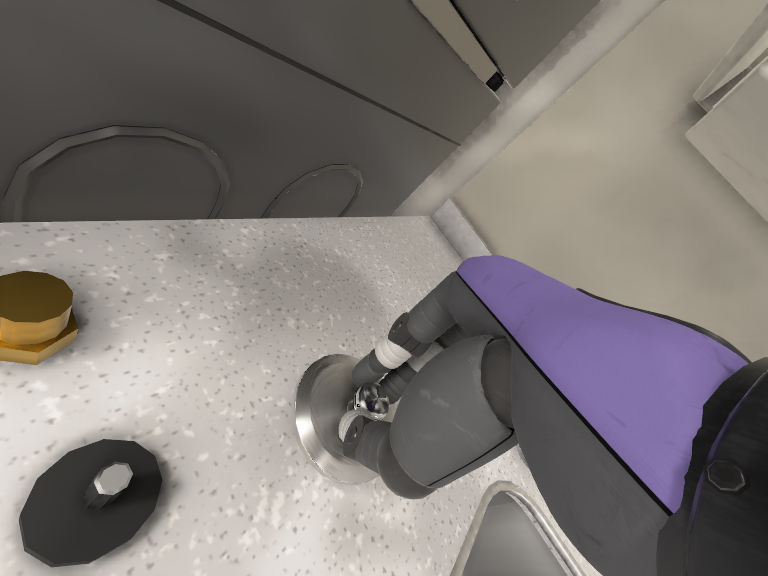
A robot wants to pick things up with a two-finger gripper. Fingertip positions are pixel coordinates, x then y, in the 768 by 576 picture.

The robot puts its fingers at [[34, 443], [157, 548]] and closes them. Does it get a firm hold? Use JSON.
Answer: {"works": true}

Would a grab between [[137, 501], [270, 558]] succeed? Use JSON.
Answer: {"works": false, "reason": "slips"}

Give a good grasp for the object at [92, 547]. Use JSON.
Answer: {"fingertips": [[14, 455], [172, 532]]}

